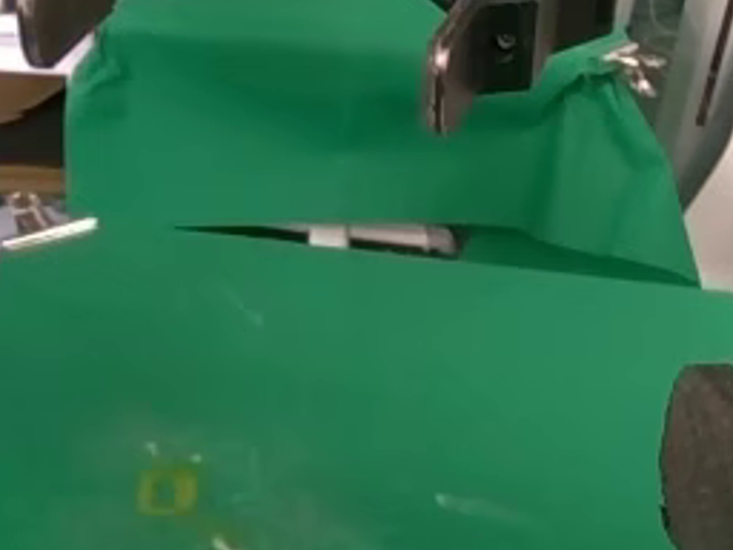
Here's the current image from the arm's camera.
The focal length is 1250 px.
Which is farther away in this picture, the spot at pixel (x=356, y=396) or the spot at pixel (x=247, y=93)? Use a full sentence.
Of the spot at pixel (x=356, y=396) and the spot at pixel (x=247, y=93), the more remote from the camera is the spot at pixel (x=247, y=93).

Which is farther away in this picture, the spot at pixel (x=622, y=499) or the spot at pixel (x=221, y=242)? Use a full sentence.
Of the spot at pixel (x=622, y=499) and the spot at pixel (x=221, y=242), the more remote from the camera is the spot at pixel (x=221, y=242).

Which is farther away in this picture, the spot at pixel (x=408, y=52) or the spot at pixel (x=173, y=276)? Use a full sentence.
Of the spot at pixel (x=408, y=52) and the spot at pixel (x=173, y=276), the more remote from the camera is the spot at pixel (x=408, y=52).

What depth would a depth sensor at the camera report for the spot at pixel (x=602, y=138)? Use a full sentence.
The spot at pixel (x=602, y=138) appears at a camera distance of 54.2 inches.

Estimate the distance that separates the spot at pixel (x=247, y=93) and the spot at pixel (x=602, y=138). Use a full sentence.
The direct distance between the spot at pixel (x=247, y=93) and the spot at pixel (x=602, y=138) works out to 14.9 inches.

How far does the spot at pixel (x=356, y=396) sit from the spot at pixel (x=173, y=276)? Use a full sentence.
The distance from the spot at pixel (x=173, y=276) to the spot at pixel (x=356, y=396) is 6.7 inches.

